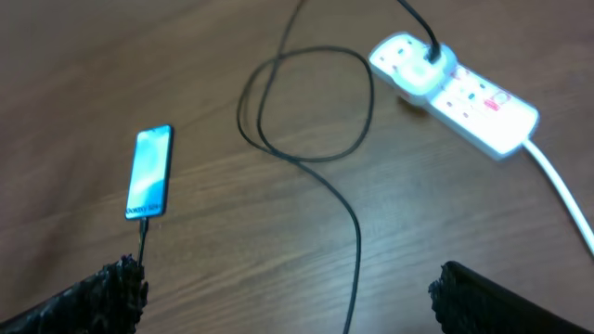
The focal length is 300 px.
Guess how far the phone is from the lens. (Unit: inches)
19.3 inches.

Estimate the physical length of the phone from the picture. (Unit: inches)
6.1 inches.

